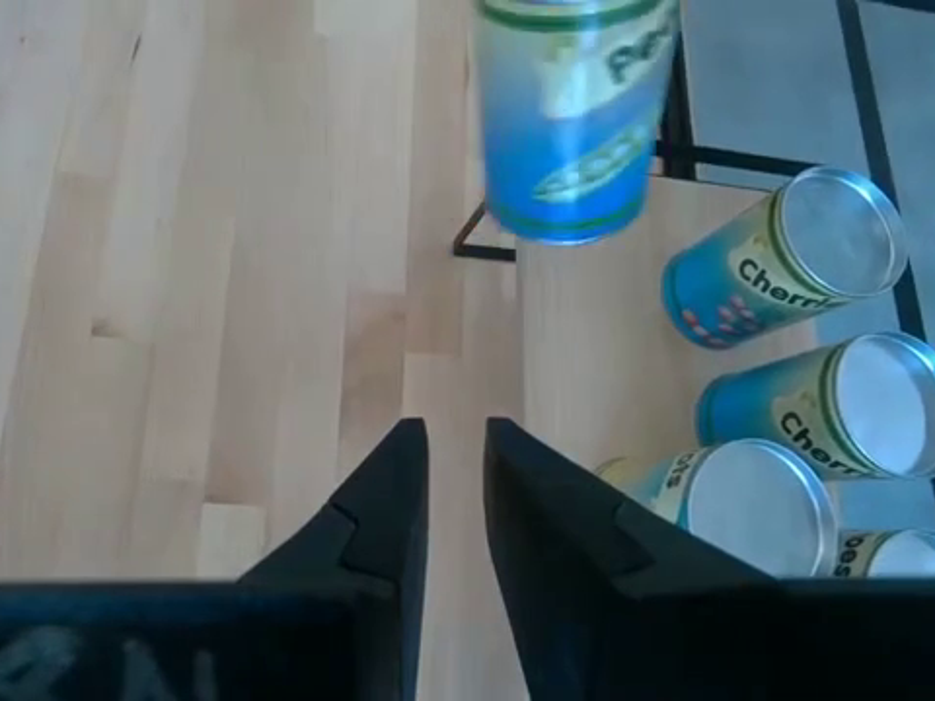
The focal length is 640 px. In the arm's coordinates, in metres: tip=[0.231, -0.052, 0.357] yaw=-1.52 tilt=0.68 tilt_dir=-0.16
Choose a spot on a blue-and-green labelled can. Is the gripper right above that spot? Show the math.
Blue-and-green labelled can: pixel (575, 57)
Going straight down, the gripper lands at: (316, 527)
Error right in the image ≈ 0.053 m
Error up in the image ≈ 0.128 m
Image right, in the arm's axes = (cos(yaw), sin(yaw)) = (cos(-1.52), sin(-1.52)) = (0.051, -0.999)
Image up, in the arm's axes = (-sin(yaw), cos(yaw)) = (0.999, 0.051)
Move = error right × image right + error up × image up = 0.053 × (0.051, -0.999) + 0.128 × (0.999, 0.051) = (0.131, -0.046) m
Goal = tip + move = (0.231, -0.052) + (0.131, -0.046) = (0.362, -0.098) m
Length of the move = √(0.131² + (-0.046)²) = 0.139 m
Lined up (within 0.02 m)? 0.139 ≥ 0.02, so no
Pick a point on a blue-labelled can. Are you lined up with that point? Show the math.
Blue-labelled can: pixel (735, 489)
Going straight down, the gripper lands at: (316, 527)
Error right in the image ≈ 0.159 m
Error up in the image ≈ 0.009 m
Image right, in the arm's axes = (cos(yaw), sin(yaw)) = (cos(-1.52), sin(-1.52)) = (0.051, -0.999)
Image up, in the arm's axes = (-sin(yaw), cos(yaw)) = (0.999, 0.051)
Move = error right × image right + error up × image up = 0.159 × (0.051, -0.999) + 0.009 × (0.999, 0.051) = (0.017, -0.158) m
Goal = tip + move = (0.231, -0.052) + (0.017, -0.158) = (0.248, -0.210) m
Length of the move = √(0.017² + (-0.158)²) = 0.159 m
Lined up (within 0.02 m)? 0.159 ≥ 0.02, so no
